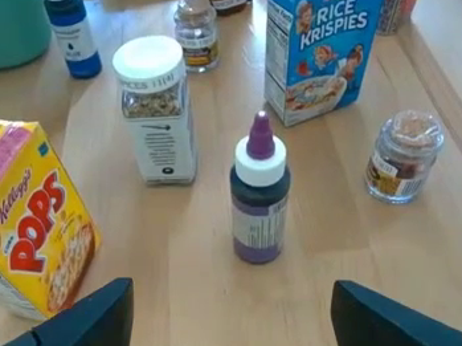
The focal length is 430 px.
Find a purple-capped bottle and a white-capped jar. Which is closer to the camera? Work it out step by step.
Purple-capped bottle: pixel (257, 198), depth ≈ 24.2 cm
White-capped jar: pixel (155, 106), depth ≈ 28.3 cm
Compare the depths: 24.2 < 28.3
Closer to the camera: purple-capped bottle
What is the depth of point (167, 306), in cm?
29.1
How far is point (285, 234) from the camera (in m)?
0.315
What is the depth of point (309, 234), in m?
0.313
